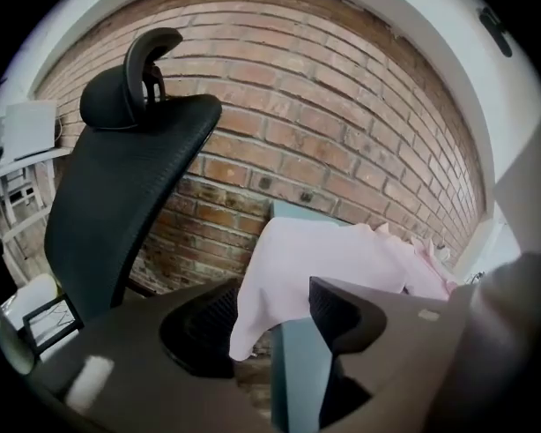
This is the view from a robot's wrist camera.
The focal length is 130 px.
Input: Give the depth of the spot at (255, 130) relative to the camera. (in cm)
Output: 26.0 cm
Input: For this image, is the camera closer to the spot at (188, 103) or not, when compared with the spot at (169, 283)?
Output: Yes
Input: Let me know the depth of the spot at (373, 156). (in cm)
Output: 27.8 cm
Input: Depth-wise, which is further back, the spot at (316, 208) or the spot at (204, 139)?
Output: The spot at (316, 208)
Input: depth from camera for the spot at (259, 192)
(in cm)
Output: 31.8 cm
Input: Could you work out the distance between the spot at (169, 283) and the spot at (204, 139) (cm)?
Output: 65.6 cm
